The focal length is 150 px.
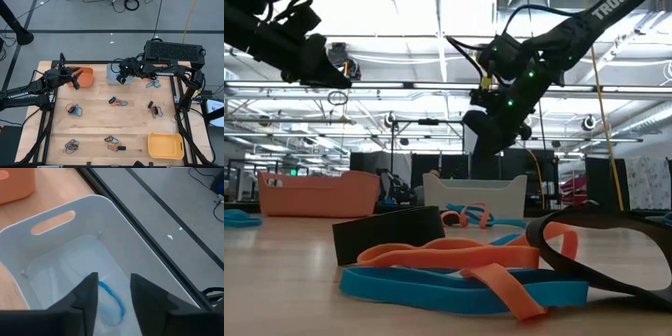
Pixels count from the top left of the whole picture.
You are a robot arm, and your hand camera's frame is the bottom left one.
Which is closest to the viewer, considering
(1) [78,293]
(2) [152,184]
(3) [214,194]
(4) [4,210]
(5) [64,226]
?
(1) [78,293]

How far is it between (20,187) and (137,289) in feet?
0.79

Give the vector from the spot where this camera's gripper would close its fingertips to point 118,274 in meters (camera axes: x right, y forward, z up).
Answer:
(0.007, 0.125, -0.016)

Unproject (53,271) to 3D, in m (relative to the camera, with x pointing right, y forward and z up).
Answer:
(-0.085, 0.213, -0.029)

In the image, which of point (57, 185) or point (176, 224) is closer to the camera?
point (57, 185)

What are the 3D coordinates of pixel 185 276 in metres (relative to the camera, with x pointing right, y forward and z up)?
(0.114, 0.243, -0.038)

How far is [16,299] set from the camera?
0.19m

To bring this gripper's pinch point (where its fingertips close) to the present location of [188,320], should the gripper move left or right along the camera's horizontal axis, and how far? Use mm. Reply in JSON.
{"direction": "right", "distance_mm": 21}

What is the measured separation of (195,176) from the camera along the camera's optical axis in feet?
6.53

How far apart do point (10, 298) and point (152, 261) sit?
18.6 centimetres

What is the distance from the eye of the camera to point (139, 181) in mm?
1707

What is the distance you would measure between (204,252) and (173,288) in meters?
1.52

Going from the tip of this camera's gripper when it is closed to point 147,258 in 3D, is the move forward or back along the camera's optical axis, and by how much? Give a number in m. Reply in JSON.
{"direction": "forward", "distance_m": 0.074}

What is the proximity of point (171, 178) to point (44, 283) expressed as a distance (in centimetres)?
206.0

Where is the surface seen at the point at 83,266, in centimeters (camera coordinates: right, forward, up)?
(-4.4, 22.7, -2.2)

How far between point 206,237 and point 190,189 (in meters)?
0.66

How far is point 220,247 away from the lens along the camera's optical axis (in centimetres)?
154.7

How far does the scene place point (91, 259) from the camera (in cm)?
23.5

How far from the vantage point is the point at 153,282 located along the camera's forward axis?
19.3 centimetres

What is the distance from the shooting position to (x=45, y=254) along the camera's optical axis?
0.22 metres

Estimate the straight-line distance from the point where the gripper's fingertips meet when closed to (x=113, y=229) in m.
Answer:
0.11

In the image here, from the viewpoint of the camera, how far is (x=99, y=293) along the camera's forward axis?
8.50 inches

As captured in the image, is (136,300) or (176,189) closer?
(136,300)

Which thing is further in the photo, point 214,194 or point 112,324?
point 214,194

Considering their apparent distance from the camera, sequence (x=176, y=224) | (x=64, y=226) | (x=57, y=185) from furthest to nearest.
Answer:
(x=176, y=224)
(x=57, y=185)
(x=64, y=226)

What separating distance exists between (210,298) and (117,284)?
741 millimetres

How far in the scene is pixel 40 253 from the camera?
212mm
